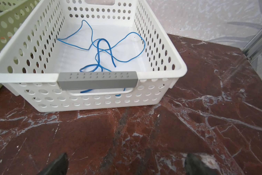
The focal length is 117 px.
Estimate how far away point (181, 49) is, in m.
0.319
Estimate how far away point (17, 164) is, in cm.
13.9
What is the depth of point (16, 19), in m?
0.197
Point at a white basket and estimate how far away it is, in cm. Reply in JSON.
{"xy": [161, 46], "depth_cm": 19.4}
